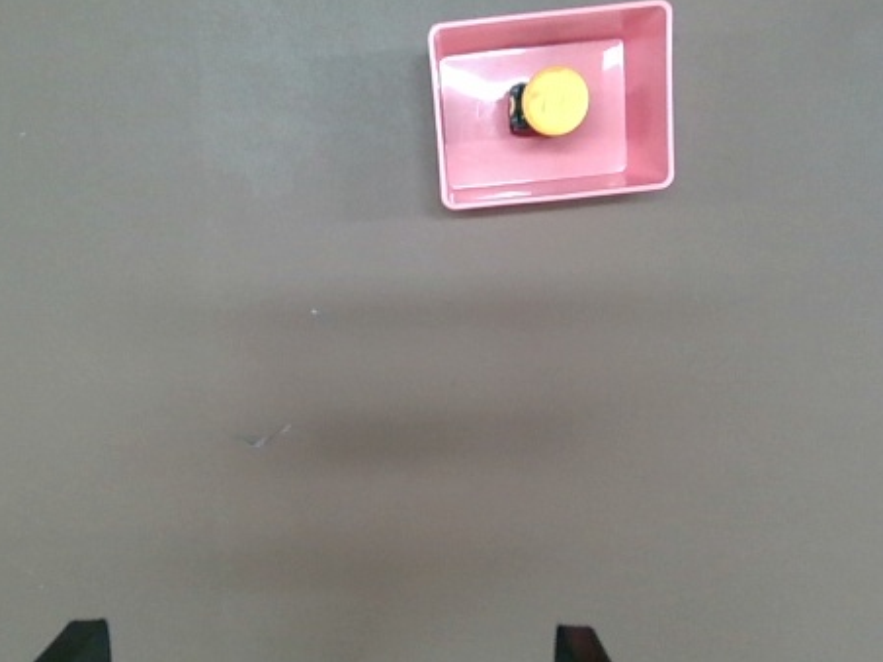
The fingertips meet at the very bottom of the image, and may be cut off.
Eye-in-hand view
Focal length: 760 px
What lateral and vertical jog brings the TCP onto the line toward the button seen at (553, 102)?
Answer: Jog 0.110 m right and 0.184 m up.
At what distance from the camera does the button seen at (553, 102) appear?
Answer: 0.443 m.
